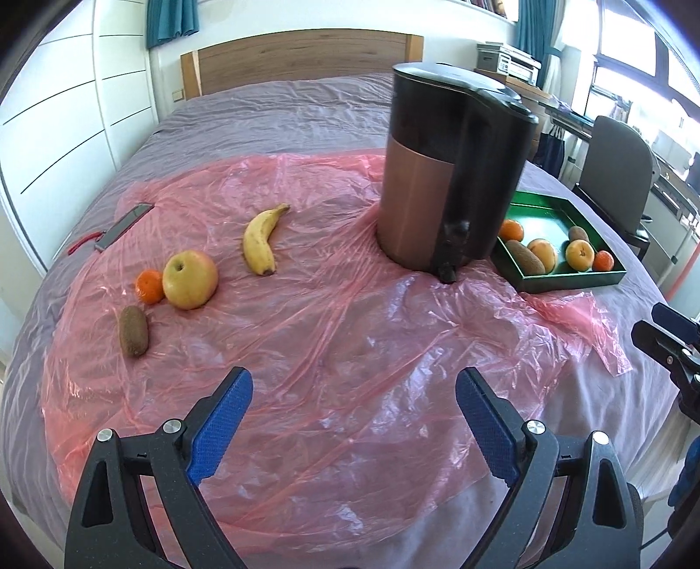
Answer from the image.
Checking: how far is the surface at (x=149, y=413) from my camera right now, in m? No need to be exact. roughly 0.18 metres
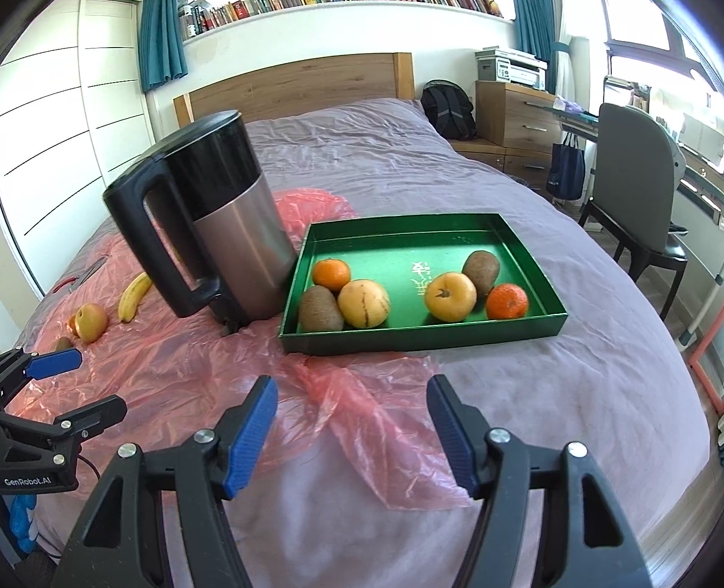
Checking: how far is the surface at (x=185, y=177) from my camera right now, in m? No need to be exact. roughly 0.20 metres
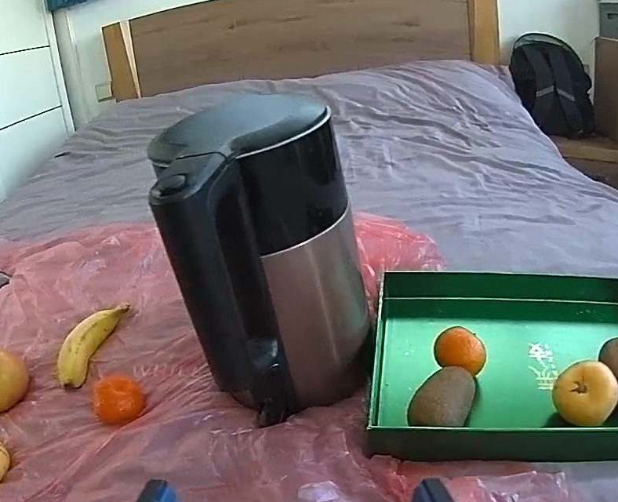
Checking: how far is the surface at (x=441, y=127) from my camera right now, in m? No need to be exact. roughly 1.22 metres
